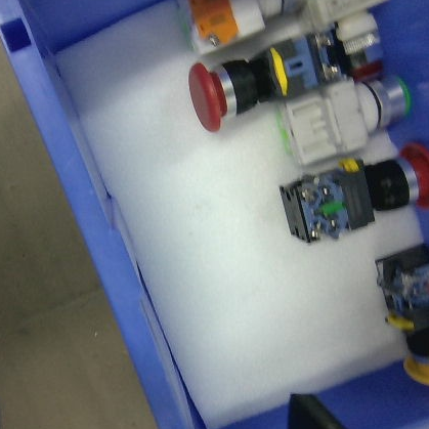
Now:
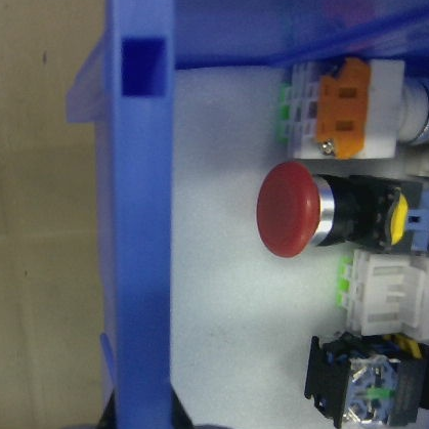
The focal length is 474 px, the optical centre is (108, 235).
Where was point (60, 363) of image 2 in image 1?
out of view
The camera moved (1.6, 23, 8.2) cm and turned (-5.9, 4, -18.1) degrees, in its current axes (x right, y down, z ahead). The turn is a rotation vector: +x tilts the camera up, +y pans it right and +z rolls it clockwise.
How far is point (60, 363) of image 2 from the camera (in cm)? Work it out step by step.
In image 1: out of view, so can't triangulate
Depth by eye ≈ 34.2 cm
